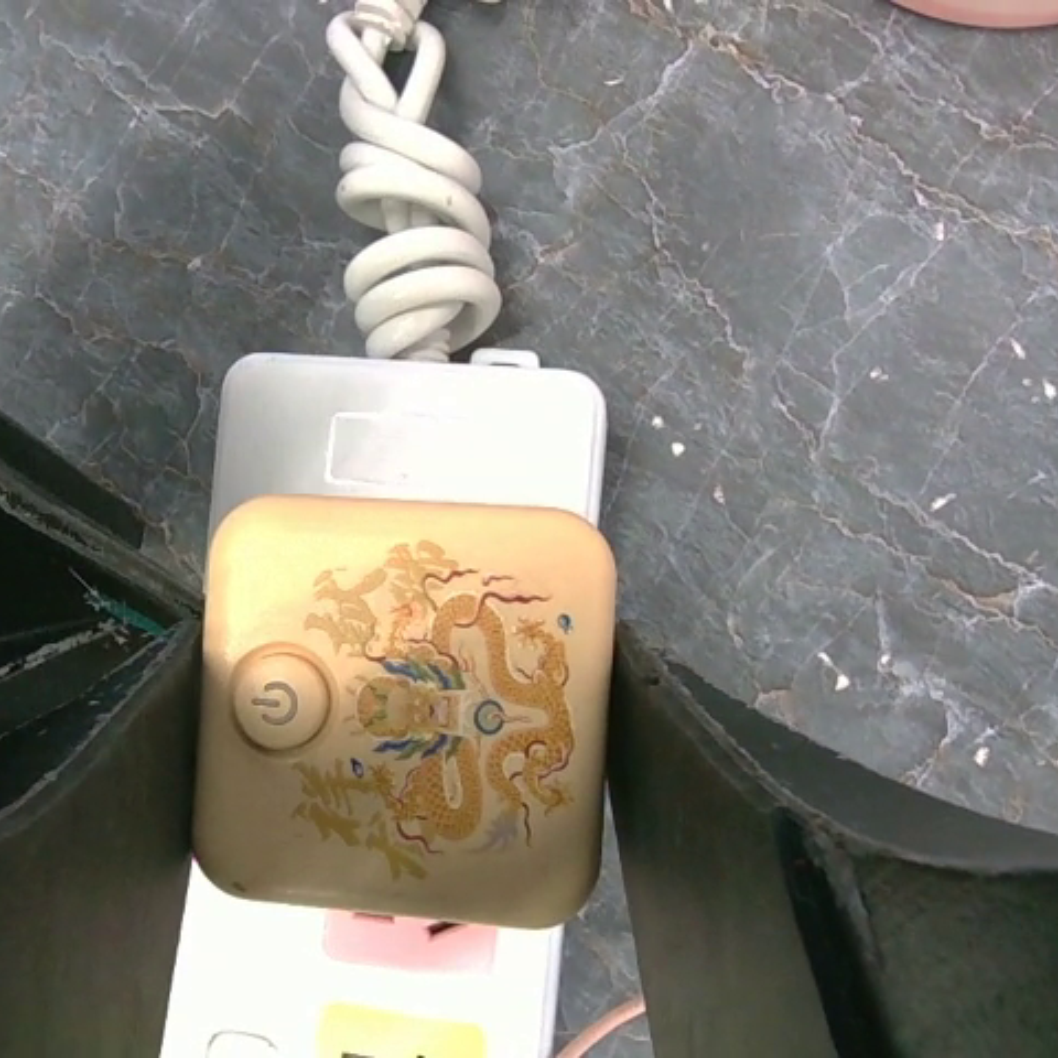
toward the pink plug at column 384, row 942, the camera-relative depth direction for the beige cube adapter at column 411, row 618: farther
The pink plug is the target; the vertical direction the beige cube adapter needs to travel in the image is down.
